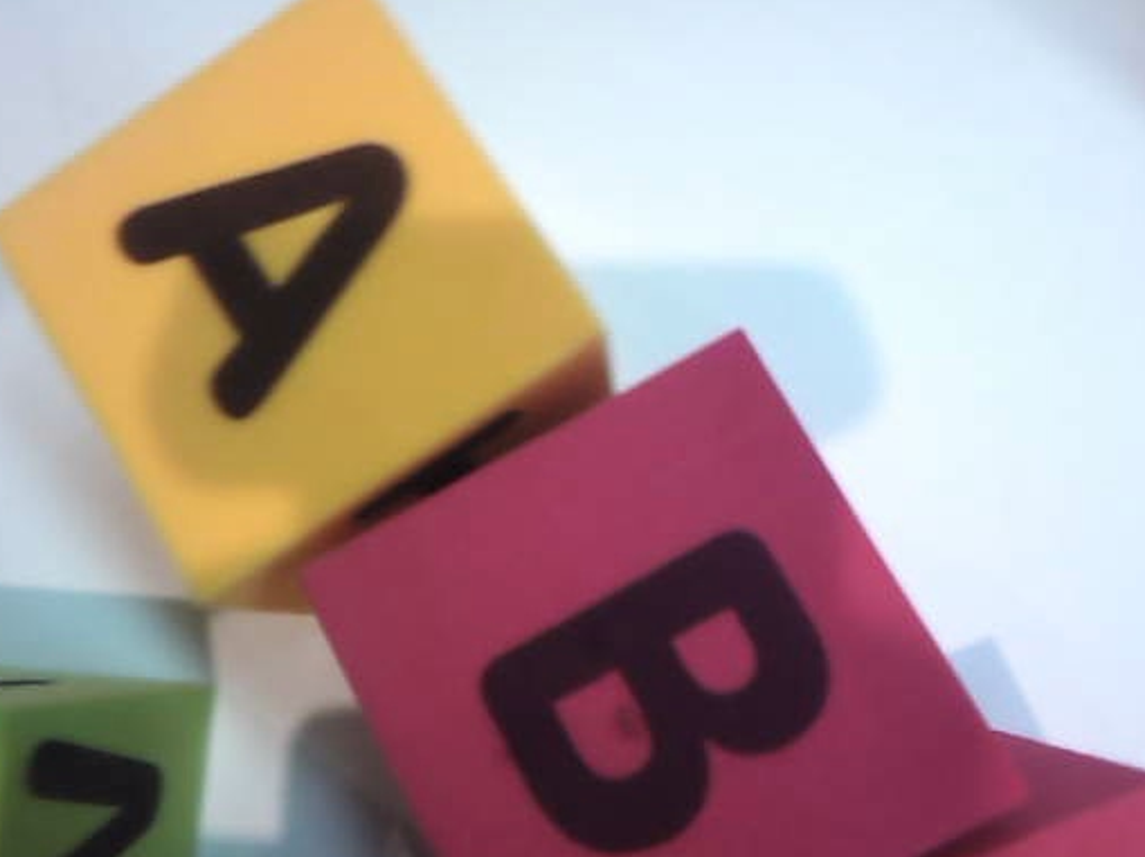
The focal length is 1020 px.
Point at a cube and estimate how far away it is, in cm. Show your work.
Position in the image: (669, 716)
Edges: (417, 811), (882, 564)
Size in the image = √((882 − 417)² + (811 − 564)²) = 527 px
Real size ≈ 4.8 cm
Depth = focal length × real size ÷ size in the image = 1020 × 4.8 ÷ 527 = 9.3 cm
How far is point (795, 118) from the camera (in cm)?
15.4
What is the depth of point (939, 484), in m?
0.145
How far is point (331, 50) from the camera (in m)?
0.110
